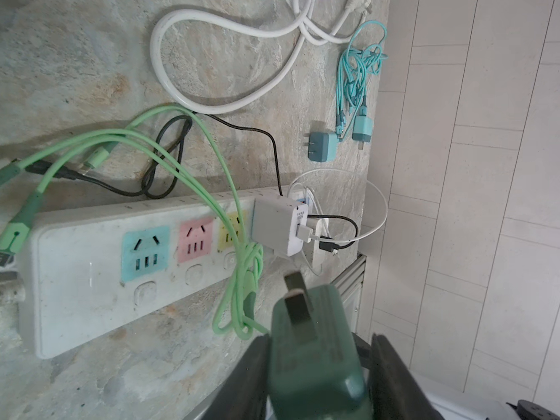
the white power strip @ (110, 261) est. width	84 mm
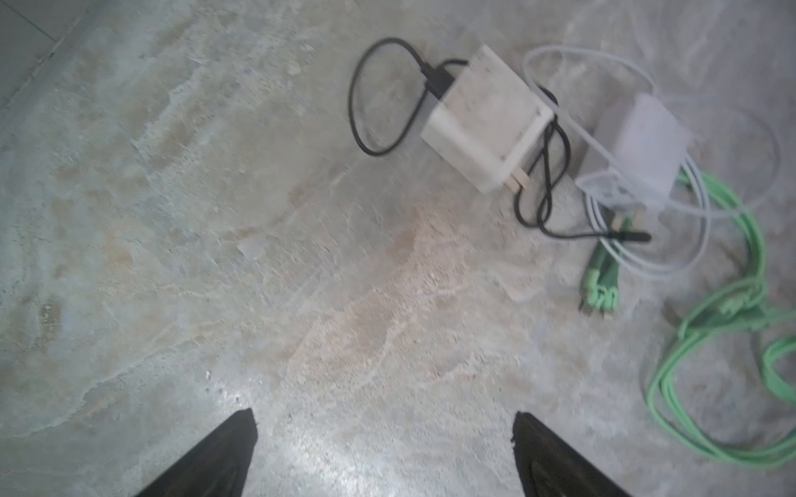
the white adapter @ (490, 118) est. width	59 mm
